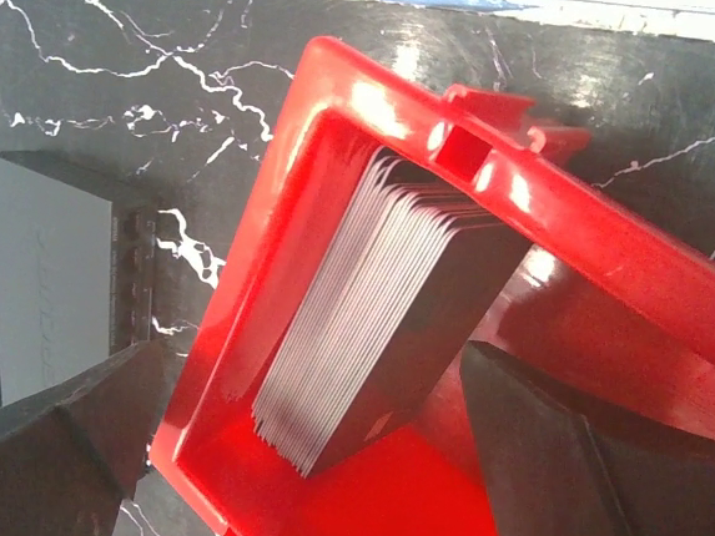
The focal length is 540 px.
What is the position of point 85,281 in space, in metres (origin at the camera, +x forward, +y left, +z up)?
(0.234, 0.123, -0.006)

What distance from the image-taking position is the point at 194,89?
0.694 ft

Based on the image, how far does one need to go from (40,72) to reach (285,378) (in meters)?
0.220

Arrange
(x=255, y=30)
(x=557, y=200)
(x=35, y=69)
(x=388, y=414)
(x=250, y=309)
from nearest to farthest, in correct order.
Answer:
1. (x=557, y=200)
2. (x=250, y=309)
3. (x=388, y=414)
4. (x=255, y=30)
5. (x=35, y=69)

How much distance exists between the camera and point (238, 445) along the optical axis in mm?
149

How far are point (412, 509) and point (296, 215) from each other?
0.101 m

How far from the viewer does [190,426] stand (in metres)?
0.139

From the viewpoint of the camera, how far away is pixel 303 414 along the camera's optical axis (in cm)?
14.2

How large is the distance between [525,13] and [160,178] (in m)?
0.156

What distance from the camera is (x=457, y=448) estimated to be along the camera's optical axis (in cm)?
18.2

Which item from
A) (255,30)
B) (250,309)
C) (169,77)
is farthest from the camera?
(169,77)

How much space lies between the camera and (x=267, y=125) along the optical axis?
198 millimetres

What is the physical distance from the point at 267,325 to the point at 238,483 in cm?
4.6

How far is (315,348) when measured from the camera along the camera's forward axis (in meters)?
0.135

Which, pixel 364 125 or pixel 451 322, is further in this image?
pixel 451 322

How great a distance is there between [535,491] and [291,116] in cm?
8.2

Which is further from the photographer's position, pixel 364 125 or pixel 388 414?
pixel 388 414

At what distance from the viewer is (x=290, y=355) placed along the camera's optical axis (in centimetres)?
14.0

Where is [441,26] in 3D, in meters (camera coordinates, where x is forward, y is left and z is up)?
(0.161, -0.024, 0.070)

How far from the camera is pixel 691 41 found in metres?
0.133

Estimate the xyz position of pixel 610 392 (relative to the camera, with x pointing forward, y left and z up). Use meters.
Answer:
(0.158, -0.072, -0.036)

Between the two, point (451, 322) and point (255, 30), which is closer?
point (451, 322)

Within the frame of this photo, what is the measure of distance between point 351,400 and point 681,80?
11.1cm
